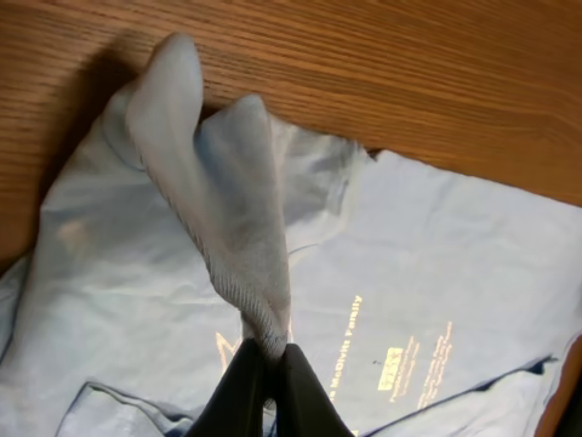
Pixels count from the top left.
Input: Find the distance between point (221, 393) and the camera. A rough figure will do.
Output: Roughly 7cm
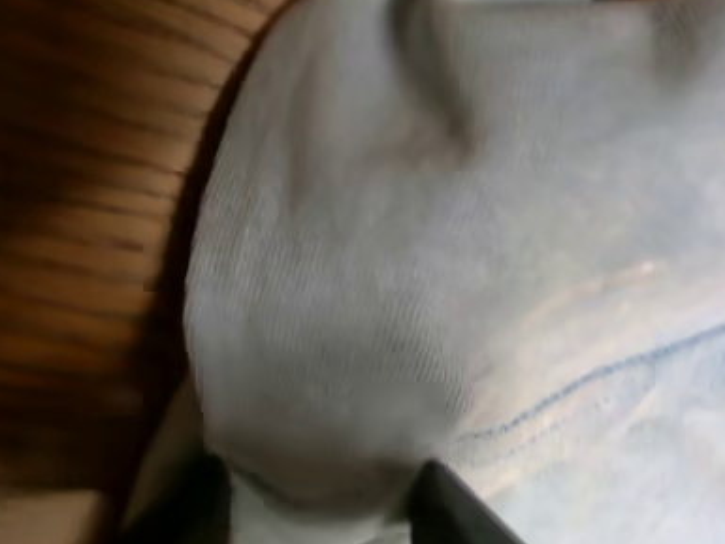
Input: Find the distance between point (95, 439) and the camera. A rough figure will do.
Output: Roughly 9cm
